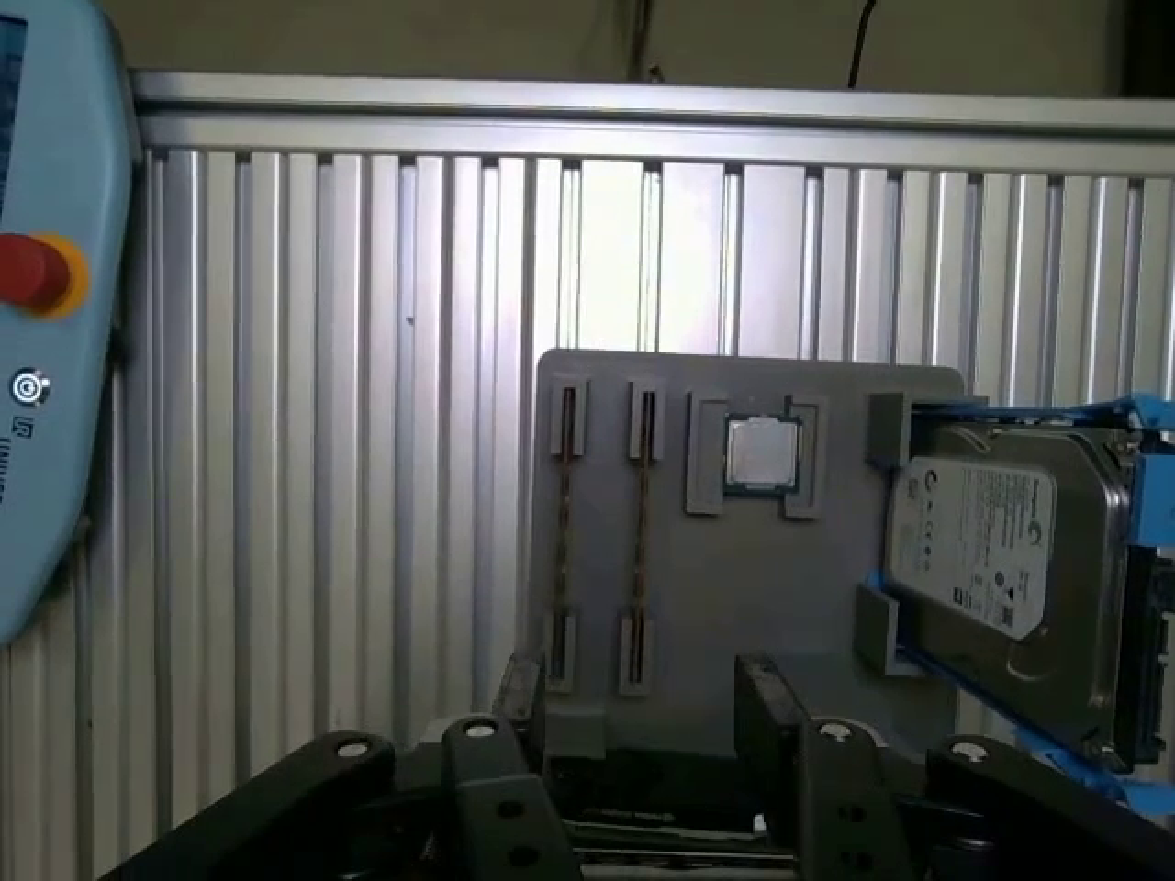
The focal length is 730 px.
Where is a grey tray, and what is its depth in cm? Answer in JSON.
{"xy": [827, 553], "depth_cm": 35.0}
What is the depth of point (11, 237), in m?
0.29
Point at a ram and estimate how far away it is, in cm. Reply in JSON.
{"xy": [641, 533], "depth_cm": 34.6}
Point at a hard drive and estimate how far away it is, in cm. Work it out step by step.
Pixel: (1001, 553)
Edges: (1019, 723), (1036, 421)
Apparent span = √((1036 - 1019)² + (723 - 421)²) = 302 px
Actual span ≈ 10.3 cm
Depth = focal length × actual span / apparent span = 730 × 10.3 / 302 = 24.9 cm
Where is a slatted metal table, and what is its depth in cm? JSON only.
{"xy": [333, 461], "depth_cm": 35.4}
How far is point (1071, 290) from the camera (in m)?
0.35
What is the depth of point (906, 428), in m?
0.31
